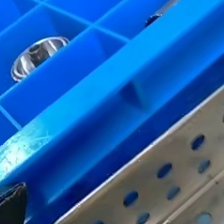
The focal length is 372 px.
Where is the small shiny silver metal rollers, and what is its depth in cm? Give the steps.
Pixel: (36, 54)
Edge pixels: (12, 74), (58, 37)
Apparent size = sqrt((58 - 12)**2 + (74 - 37)**2) = 59 px
Real size ~ 2.9 cm
Distance from the camera = focal length * real size / apparent size = 372 * 2.9 / 59 = 18.3 cm
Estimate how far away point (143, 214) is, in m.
0.132
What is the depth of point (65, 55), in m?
0.154
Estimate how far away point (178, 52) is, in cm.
11.2
